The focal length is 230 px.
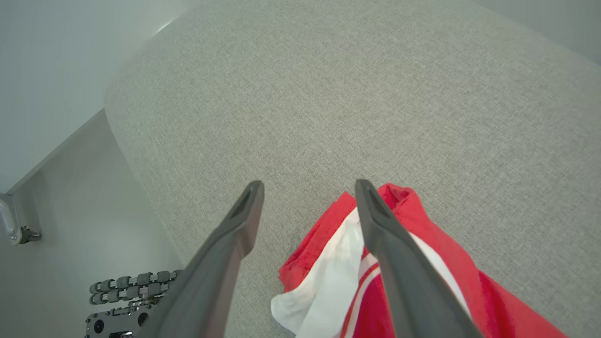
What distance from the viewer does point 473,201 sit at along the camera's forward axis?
0.177m

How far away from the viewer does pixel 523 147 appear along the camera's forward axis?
0.612ft

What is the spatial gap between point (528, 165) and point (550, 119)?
0.181ft

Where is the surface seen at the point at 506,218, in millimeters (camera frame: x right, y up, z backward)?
(152, -38, -166)

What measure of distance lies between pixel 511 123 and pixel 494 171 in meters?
0.054

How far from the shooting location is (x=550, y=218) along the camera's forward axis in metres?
0.161

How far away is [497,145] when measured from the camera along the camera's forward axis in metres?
0.193

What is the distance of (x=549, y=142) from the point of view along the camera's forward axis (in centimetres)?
18.3

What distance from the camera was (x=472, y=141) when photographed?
19.9 centimetres

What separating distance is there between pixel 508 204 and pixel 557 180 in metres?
0.044

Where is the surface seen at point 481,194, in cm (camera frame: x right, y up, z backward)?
(14.2, -2.1, -17.8)

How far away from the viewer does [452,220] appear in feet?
0.572

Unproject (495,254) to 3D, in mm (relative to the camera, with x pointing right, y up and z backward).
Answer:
(139, -62, -160)

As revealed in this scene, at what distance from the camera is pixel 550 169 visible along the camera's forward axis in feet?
0.566

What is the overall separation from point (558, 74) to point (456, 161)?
148mm

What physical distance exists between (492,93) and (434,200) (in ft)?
0.413

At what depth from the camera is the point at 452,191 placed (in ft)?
0.603
